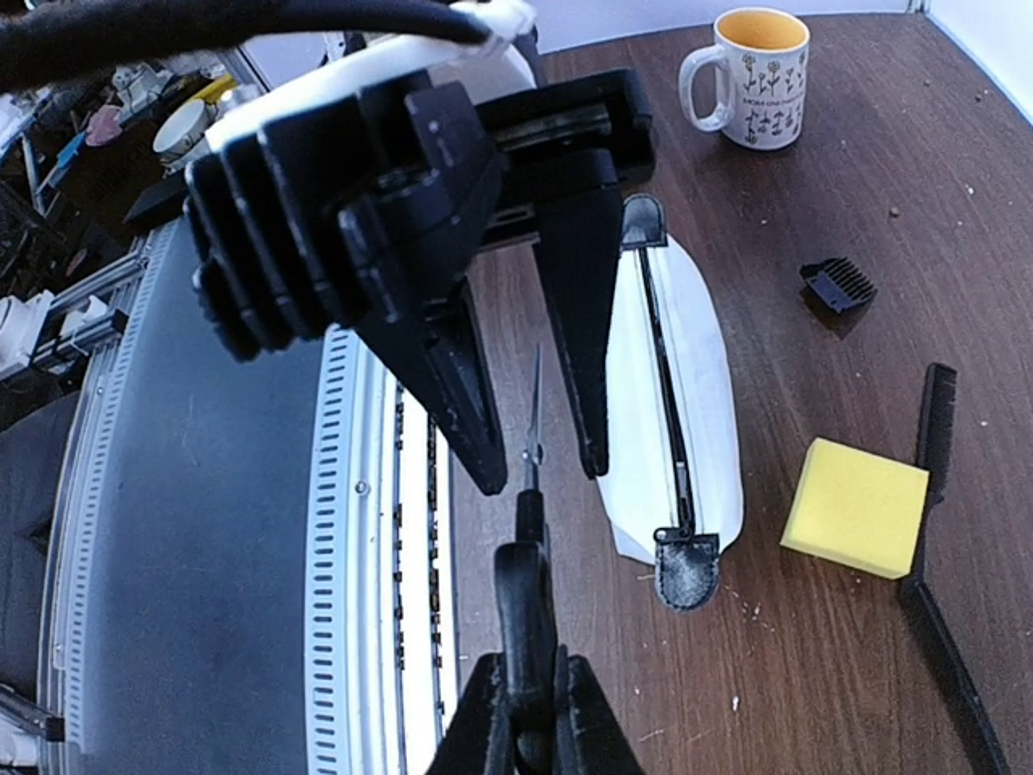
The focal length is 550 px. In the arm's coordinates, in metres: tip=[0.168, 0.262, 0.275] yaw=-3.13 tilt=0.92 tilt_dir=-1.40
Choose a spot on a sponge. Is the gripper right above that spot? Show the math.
Sponge: pixel (856, 517)
Where the gripper would land: (622, 658)
Offset right in the image: about 0.156 m
Offset up in the image: about 0.067 m
Image right, in the arm's axes = (cos(yaw), sin(yaw)) = (cos(-3.13), sin(-3.13)) = (-1.000, -0.012)
Image up, in the arm's axes = (-sin(yaw), cos(yaw)) = (0.012, -1.000)
Move = offset right * image right + offset up * image up = 0.156 * (-1.000, -0.012) + 0.067 * (0.012, -1.000) = (-0.155, -0.069) m
New position = tip + move = (0.168, 0.262) + (-0.155, -0.069) = (0.013, 0.193) m
Length of the move = sqrt((-0.155)^2 + (-0.069)^2) = 0.170 m
Lined up (within 0.02 m)? 0.170 >= 0.02, so no
